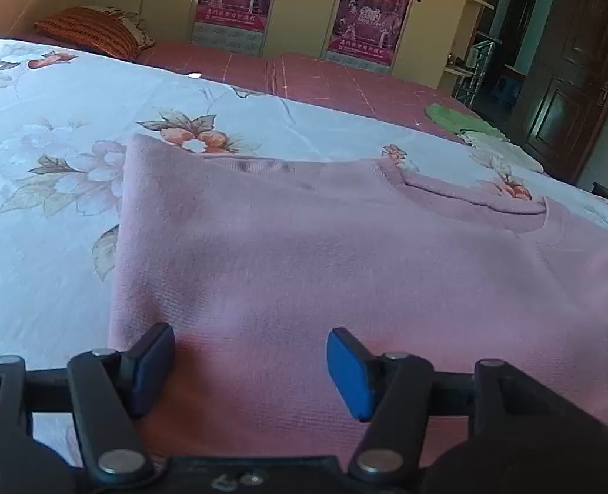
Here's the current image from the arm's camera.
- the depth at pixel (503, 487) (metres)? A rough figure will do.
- That's 0.05 m.
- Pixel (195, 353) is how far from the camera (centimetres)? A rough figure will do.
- It's 15 cm away.
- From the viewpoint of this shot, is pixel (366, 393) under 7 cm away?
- no
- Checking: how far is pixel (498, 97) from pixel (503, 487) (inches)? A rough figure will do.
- It's about 226 in.
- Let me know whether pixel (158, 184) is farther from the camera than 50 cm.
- no
